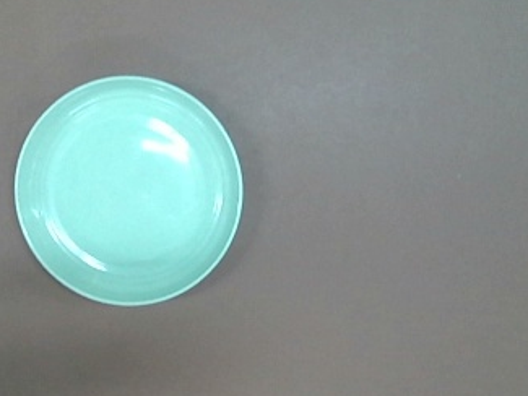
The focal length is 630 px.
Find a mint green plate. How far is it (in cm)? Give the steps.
Position in the image: (130, 187)
Endpoints: (128, 77), (128, 304)
Span in the image = 304 − 77 = 227 px
Actual span ≈ 19.7 cm
Depth = focal length × actual span / span in the image = 630 × 19.7 / 227 = 54.7 cm
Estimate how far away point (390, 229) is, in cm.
56.5
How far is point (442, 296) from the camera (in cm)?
57.3
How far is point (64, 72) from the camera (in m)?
0.55
